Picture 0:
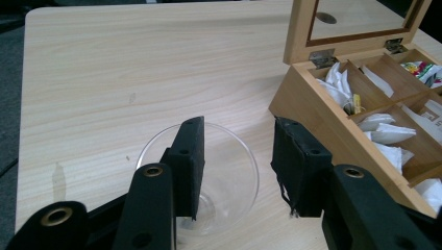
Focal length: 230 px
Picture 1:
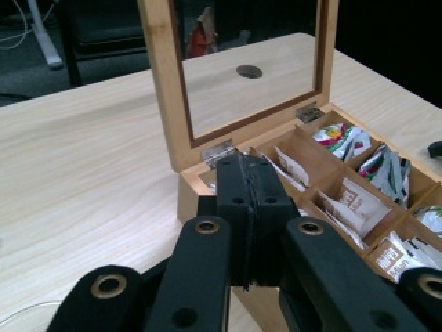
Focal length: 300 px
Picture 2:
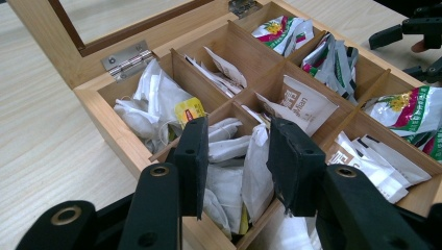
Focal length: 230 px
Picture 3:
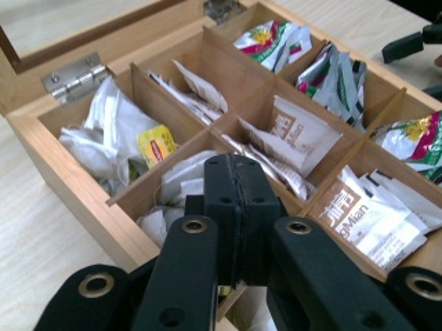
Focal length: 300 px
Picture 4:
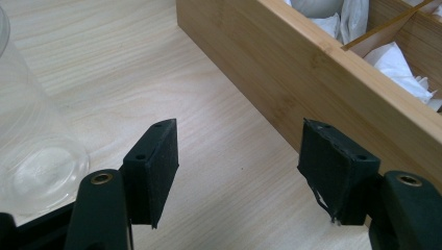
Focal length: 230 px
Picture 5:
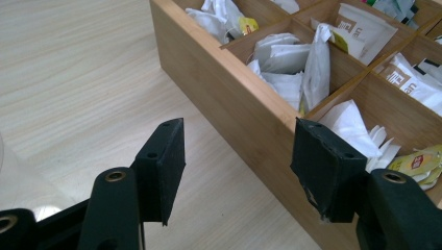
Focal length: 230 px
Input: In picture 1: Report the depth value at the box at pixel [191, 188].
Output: roughly 0.266 meters
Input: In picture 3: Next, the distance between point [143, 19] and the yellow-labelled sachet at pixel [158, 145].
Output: roughly 0.090 meters
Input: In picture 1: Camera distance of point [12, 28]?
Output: roughly 1.799 meters
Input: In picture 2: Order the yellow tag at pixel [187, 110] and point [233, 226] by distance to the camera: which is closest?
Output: point [233, 226]
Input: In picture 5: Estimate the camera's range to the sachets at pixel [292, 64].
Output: roughly 0.166 meters
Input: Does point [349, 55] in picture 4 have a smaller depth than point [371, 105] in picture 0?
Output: yes
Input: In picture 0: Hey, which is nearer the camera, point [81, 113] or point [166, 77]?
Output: point [81, 113]
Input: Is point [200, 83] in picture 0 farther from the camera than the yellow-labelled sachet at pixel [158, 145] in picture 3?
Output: yes
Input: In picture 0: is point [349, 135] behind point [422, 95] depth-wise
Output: no
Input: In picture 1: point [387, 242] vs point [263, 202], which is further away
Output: point [387, 242]
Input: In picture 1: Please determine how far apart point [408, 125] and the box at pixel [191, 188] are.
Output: roughly 0.427 meters
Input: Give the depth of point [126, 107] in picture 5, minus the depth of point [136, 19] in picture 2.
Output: -0.120 meters
